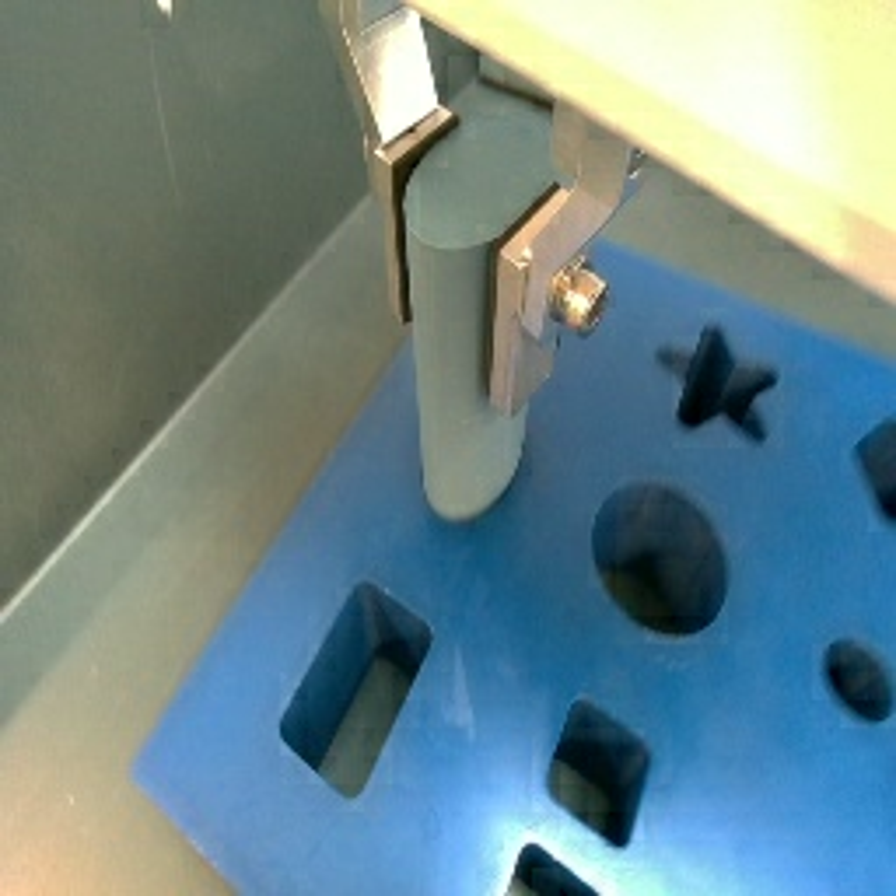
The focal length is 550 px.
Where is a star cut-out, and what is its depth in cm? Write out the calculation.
Pixel: (715, 379)
Edges: (670, 369), (766, 390)
Apparent span = sqrt((766 - 670)^2 + (390 - 369)^2) = 98 px
Real span ≈ 3.8 cm
Distance = focal length * real span / apparent span = 550 * 3.8 / 98 = 21.3 cm
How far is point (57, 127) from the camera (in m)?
0.20
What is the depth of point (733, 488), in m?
0.19
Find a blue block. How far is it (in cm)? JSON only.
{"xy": [687, 617], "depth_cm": 20.0}
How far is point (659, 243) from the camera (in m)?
0.33
